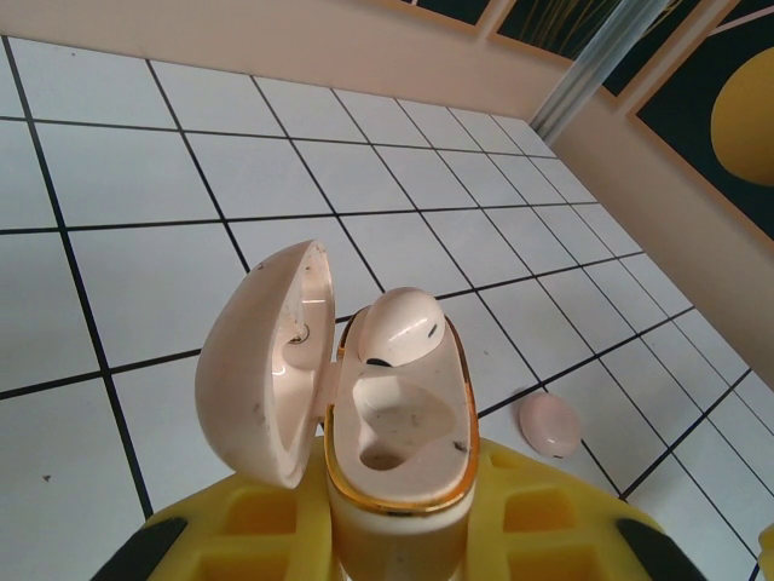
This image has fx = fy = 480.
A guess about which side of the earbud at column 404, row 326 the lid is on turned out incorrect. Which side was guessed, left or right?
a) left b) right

b

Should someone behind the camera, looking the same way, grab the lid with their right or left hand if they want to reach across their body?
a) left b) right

b

